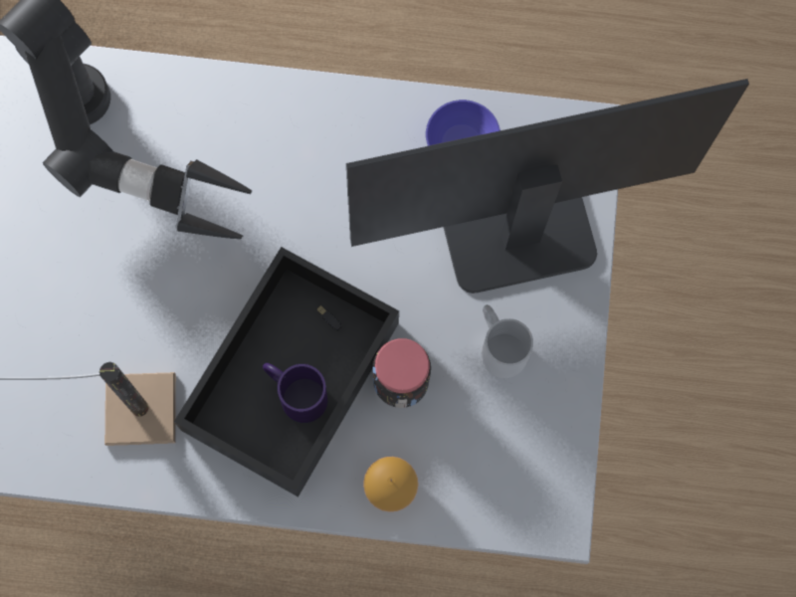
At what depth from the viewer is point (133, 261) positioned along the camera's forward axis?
2157 millimetres

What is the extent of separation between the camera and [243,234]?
7.123 feet

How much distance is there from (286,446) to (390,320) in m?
0.241

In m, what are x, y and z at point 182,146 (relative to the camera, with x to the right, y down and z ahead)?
(-0.335, -0.236, 2.207)

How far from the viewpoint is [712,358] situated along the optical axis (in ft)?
9.989

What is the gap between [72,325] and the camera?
2129 mm

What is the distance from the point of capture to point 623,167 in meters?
1.994

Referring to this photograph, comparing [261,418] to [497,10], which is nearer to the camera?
[261,418]

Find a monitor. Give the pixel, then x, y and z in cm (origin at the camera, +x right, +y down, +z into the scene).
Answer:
(532,183), at (18.1, -15.4, 190.2)

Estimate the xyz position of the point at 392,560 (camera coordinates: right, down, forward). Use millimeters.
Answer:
(-11, 540, 2921)

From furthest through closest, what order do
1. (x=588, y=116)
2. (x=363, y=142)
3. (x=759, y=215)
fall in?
(x=759, y=215)
(x=363, y=142)
(x=588, y=116)

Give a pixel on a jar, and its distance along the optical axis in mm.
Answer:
(401, 373), 2002 mm

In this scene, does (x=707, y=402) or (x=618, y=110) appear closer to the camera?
(x=618, y=110)

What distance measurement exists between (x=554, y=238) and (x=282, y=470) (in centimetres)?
54.1

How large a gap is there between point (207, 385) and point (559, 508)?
0.542m

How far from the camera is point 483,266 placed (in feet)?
7.063

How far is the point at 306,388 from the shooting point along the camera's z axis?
6.895 ft

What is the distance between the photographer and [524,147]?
5.978 ft

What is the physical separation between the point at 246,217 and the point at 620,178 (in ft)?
1.876
